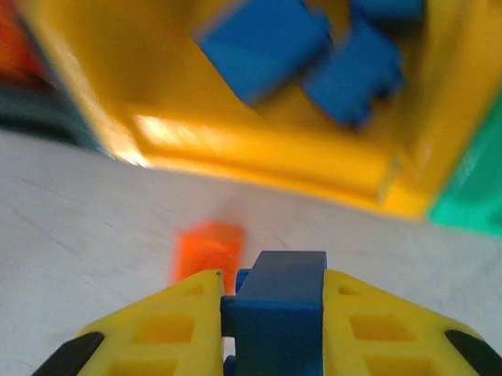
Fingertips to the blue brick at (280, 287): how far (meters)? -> 0.015
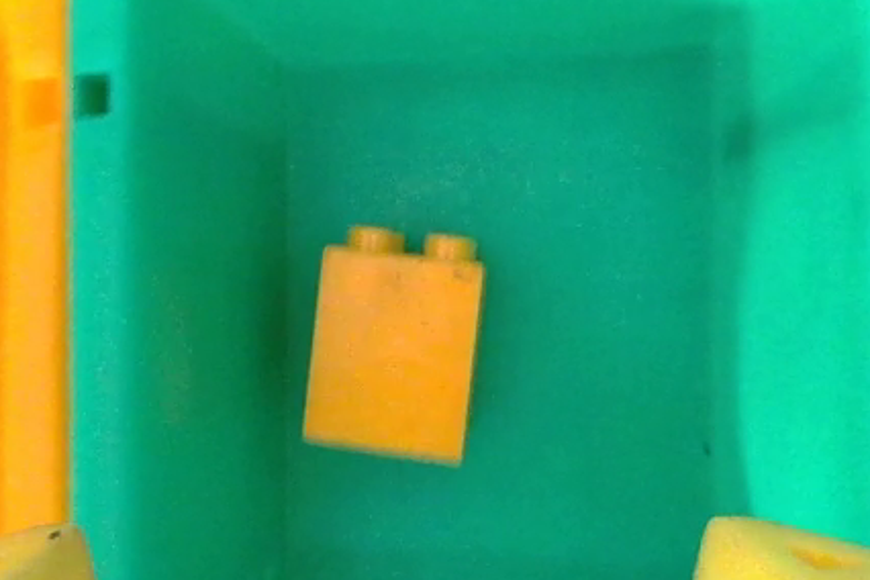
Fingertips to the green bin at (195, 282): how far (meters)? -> 0.069
